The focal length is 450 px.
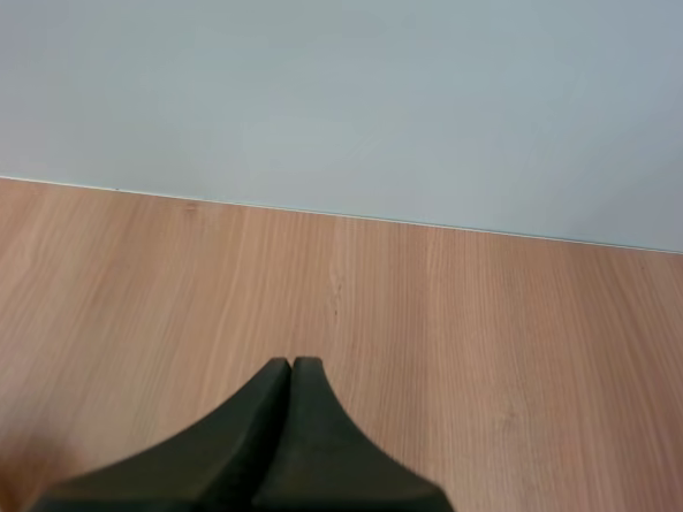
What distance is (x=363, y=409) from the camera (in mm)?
316

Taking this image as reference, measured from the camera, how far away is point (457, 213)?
39.2 cm

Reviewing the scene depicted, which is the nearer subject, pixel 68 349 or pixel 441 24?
pixel 441 24

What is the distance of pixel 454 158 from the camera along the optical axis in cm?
34.0

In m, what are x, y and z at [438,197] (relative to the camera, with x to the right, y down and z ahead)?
(0.082, -0.050, 0.377)

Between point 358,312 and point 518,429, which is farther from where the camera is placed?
point 358,312

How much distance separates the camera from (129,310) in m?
0.348

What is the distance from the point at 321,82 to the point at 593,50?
0.543ft

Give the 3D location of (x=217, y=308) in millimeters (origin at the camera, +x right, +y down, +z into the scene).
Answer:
(-98, 42, 352)

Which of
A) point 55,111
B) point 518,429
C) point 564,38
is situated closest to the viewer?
point 564,38

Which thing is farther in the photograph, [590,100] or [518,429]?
[518,429]

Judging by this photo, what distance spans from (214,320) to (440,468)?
0.196 meters

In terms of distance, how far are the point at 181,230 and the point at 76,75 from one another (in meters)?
0.140

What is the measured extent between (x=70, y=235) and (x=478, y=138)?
0.344 metres

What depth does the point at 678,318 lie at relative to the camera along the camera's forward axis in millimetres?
368

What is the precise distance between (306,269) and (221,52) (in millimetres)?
176

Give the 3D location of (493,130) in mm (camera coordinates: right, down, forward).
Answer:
(108, -89, 314)

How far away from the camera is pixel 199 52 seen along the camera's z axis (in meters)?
0.284

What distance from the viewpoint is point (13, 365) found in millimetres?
320

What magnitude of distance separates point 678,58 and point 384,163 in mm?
194

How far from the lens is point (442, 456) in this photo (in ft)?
0.990

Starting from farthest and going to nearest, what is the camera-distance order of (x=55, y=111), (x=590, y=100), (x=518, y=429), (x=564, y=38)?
(x=55, y=111), (x=518, y=429), (x=590, y=100), (x=564, y=38)

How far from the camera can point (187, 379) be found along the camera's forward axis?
0.322 m
